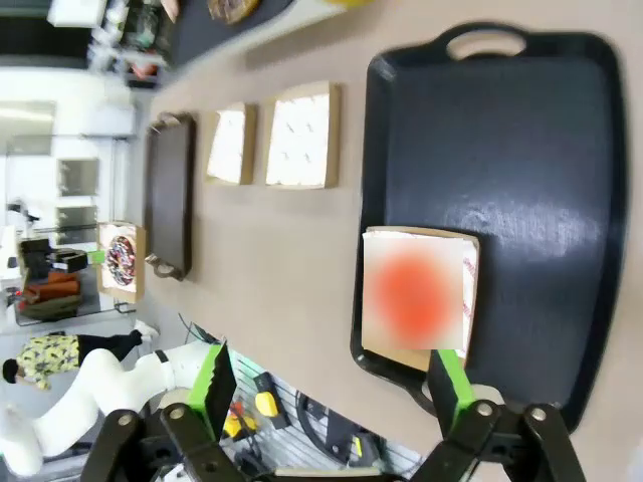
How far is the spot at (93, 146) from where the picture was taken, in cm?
339.1 centimeters
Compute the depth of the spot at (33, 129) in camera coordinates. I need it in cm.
283.6 centimeters
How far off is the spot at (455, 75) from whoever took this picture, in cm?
34.6 centimeters
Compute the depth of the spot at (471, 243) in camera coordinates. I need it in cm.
32.2 centimeters
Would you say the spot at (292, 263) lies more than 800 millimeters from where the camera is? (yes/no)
no
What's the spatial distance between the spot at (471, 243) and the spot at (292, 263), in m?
0.299 meters
